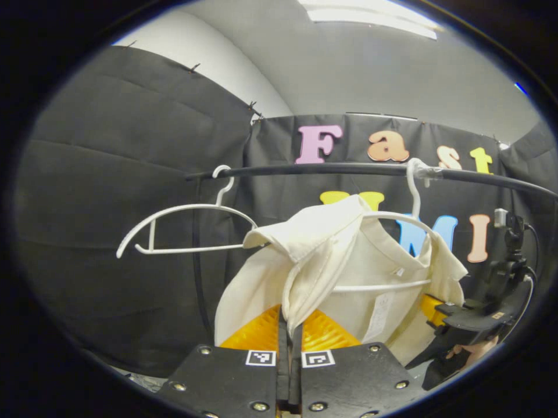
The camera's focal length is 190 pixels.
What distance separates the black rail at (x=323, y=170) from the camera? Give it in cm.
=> 29.3 centimeters
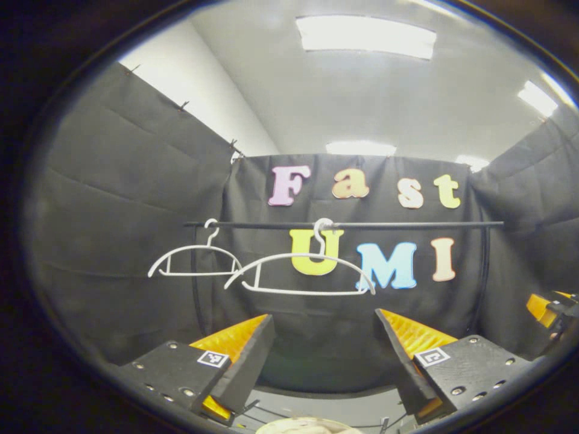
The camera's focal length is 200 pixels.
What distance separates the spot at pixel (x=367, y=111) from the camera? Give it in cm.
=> 195.7 centimeters
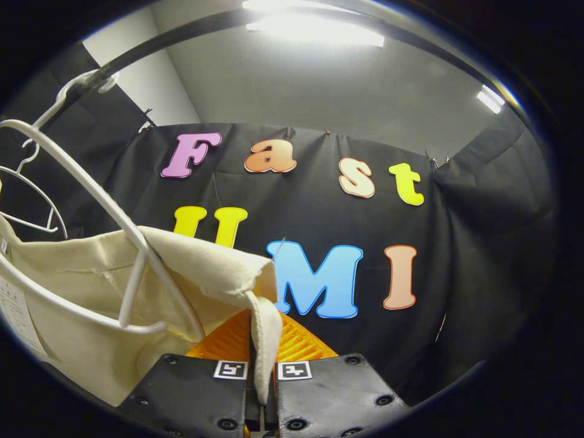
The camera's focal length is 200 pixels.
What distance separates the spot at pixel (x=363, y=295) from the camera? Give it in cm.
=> 60.5 centimeters
